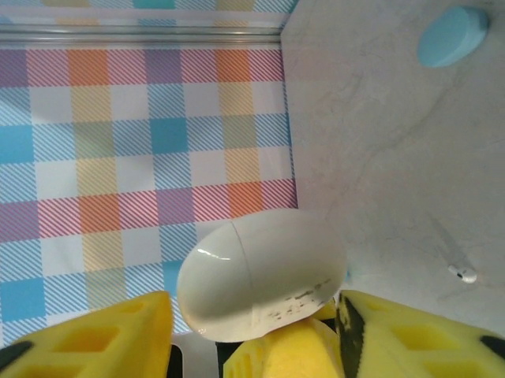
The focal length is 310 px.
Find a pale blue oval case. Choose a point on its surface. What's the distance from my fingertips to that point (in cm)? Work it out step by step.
Where the fingertips would meet: at (253, 306), depth ≈ 9.3 cm
Pale blue oval case: at (452, 35), depth ≈ 27.0 cm
Ahead = object depth - fingertip depth = 27.0 - 9.3 = 17.7 cm
Right of the fingertips ≈ 17.7 cm
Down from the fingertips ≈ -17.1 cm
Distance = sqrt(ahead^2 + right^2 + down^2) = sqrt(17.7^2 + 17.7^2 + (-17.1)^2) = 30.3 cm
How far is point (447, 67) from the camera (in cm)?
30.5
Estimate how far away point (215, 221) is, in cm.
77.3
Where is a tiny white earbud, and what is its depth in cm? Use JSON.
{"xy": [465, 274], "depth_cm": 30.3}
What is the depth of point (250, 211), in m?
0.79
